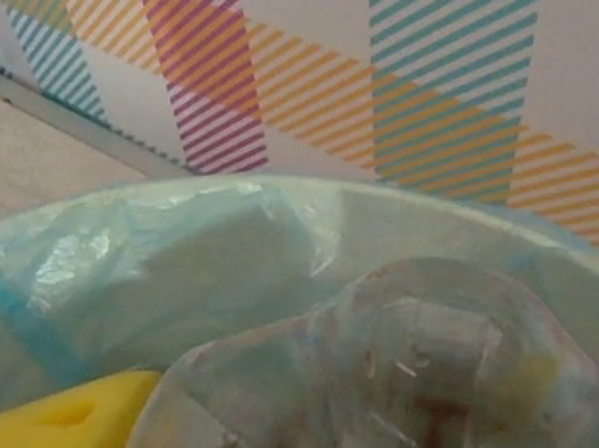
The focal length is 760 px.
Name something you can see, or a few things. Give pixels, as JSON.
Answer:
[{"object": "clear bottle", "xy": [399, 441]}]

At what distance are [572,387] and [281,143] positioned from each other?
17.28 inches

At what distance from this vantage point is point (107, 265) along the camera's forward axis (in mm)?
191

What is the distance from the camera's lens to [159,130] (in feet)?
1.978

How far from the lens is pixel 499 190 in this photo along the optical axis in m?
0.409

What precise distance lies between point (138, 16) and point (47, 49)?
150mm

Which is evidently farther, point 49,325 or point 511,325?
point 49,325

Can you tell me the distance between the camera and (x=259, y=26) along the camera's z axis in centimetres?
43.6

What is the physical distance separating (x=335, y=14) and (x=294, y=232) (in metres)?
0.232

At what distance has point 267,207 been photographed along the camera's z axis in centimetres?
18.5

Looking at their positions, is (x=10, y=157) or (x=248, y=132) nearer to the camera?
(x=248, y=132)

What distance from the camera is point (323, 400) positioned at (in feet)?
0.269

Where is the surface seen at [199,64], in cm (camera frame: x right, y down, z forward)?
(-6.5, -10.5, 50.3)

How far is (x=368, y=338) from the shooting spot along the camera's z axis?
0.085 meters

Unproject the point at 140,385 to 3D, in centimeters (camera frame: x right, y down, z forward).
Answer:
(-1.8, 1.8, 9.3)

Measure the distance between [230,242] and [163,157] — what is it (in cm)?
44.5

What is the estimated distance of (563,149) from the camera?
1.174 ft
